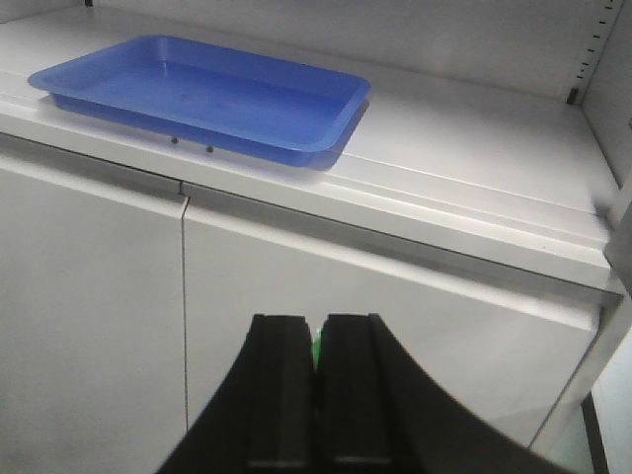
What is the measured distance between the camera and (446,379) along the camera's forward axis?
20.27 inches

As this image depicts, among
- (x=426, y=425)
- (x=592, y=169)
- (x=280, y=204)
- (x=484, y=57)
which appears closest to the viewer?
(x=426, y=425)

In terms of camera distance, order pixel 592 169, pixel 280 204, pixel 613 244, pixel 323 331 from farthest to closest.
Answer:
1. pixel 592 169
2. pixel 280 204
3. pixel 613 244
4. pixel 323 331

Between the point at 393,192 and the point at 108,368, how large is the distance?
1.606ft

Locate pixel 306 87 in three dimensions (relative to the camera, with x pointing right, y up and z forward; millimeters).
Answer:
(-10, 184, 671)

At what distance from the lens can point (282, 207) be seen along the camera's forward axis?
49.0 cm

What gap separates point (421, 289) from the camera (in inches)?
18.64

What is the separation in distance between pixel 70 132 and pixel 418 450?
537mm

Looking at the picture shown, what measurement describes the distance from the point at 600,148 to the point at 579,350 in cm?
30.1

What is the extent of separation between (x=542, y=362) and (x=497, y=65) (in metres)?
0.498

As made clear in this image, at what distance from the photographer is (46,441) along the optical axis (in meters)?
0.865

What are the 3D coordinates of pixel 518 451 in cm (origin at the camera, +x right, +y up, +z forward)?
(2.9, -3.2, 6.9)

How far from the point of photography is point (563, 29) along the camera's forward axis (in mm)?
727

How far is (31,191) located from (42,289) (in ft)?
0.516

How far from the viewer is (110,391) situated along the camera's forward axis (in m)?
0.721

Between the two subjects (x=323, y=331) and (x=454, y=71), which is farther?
(x=454, y=71)

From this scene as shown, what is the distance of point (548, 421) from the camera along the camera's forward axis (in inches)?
19.73

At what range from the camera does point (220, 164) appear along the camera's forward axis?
488 mm

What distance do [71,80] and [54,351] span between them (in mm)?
396

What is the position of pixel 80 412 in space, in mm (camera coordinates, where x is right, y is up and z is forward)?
(-371, -304, 783)

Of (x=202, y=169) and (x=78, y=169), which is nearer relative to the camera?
(x=202, y=169)

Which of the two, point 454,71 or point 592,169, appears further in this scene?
point 454,71

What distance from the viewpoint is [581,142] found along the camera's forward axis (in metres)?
0.639
